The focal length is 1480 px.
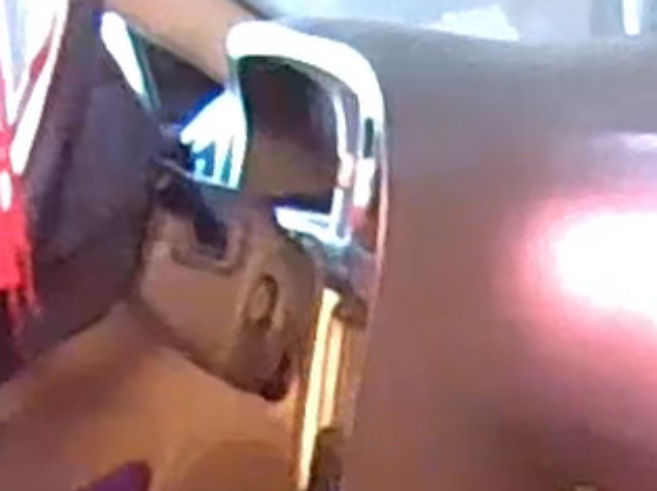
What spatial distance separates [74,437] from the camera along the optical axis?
176.1cm

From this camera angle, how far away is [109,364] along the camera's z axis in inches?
68.25

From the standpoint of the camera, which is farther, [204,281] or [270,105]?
[270,105]

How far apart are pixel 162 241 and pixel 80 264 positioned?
79mm

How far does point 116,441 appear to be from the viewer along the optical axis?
178.3 centimetres

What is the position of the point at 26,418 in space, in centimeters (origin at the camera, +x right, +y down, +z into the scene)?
(-38.4, 22.1, 189.8)

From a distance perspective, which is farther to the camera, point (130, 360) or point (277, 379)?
point (130, 360)

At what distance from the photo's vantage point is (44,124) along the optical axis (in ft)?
3.760

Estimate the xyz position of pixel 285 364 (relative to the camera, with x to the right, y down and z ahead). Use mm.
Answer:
(-35, 98, 1224)

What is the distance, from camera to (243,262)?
1.255 meters

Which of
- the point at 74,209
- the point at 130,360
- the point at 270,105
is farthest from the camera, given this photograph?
the point at 130,360

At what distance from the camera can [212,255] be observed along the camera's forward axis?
1250 millimetres

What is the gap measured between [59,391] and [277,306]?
59.9 centimetres

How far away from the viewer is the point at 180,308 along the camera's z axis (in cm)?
126.0

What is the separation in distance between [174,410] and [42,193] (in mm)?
694

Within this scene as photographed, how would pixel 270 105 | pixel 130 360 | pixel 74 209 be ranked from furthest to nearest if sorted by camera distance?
pixel 130 360 > pixel 270 105 > pixel 74 209

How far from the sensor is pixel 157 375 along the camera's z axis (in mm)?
1774

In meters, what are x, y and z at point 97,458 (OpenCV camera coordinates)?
(-0.275, 0.254, 1.773)

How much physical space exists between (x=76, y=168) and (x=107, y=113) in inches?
2.11

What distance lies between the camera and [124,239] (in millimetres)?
1225

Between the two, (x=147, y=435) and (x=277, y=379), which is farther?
(x=147, y=435)

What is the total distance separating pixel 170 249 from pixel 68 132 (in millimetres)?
143

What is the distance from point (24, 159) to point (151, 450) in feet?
2.416
